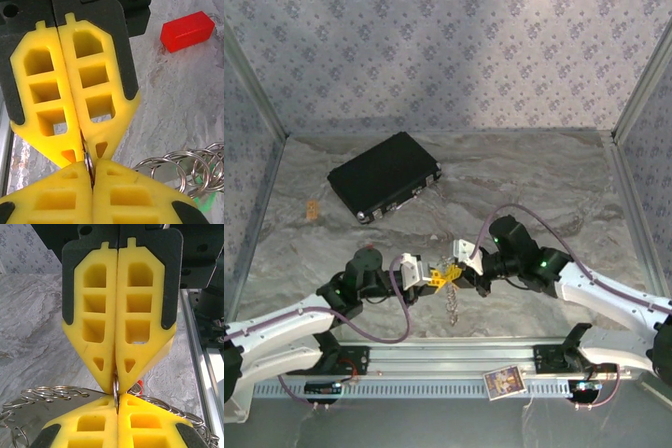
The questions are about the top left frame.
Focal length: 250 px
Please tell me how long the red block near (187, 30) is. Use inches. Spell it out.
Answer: three inches
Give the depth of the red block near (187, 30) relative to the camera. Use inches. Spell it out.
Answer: thirteen inches
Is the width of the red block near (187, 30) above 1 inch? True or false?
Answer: true
